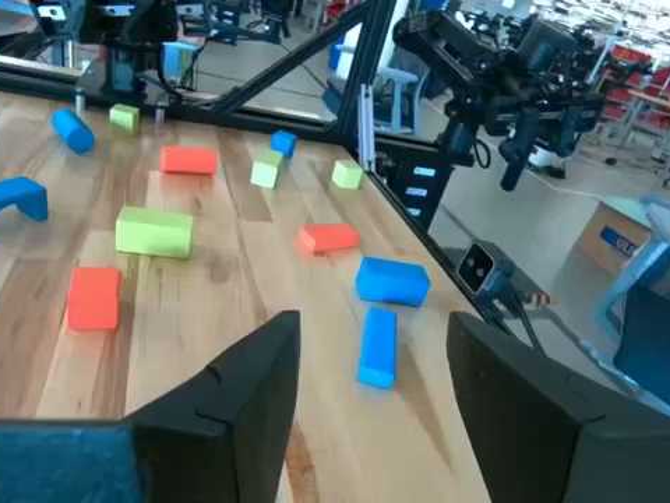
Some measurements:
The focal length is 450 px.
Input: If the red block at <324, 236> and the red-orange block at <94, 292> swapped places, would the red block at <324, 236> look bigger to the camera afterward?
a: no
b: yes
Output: b
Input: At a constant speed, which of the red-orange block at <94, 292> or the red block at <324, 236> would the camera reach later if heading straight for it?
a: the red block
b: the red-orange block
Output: a
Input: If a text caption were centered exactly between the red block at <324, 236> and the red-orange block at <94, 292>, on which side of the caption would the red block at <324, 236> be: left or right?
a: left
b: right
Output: b
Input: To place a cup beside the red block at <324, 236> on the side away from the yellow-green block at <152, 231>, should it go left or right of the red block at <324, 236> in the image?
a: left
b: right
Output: b
